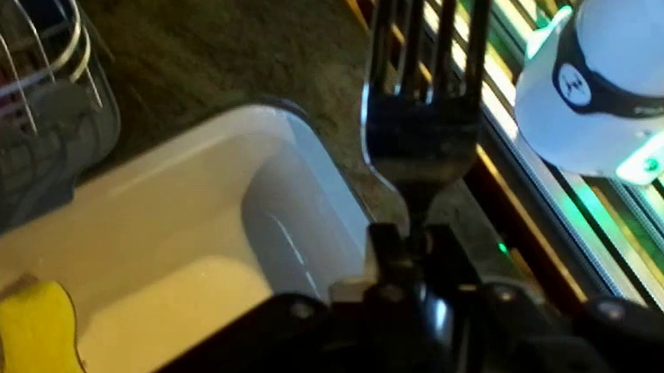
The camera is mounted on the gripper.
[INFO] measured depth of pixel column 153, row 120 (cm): 61
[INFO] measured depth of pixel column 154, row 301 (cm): 76
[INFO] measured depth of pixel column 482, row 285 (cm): 13
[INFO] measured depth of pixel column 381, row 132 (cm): 18
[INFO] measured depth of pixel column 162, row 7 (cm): 64
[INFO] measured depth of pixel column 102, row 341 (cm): 75
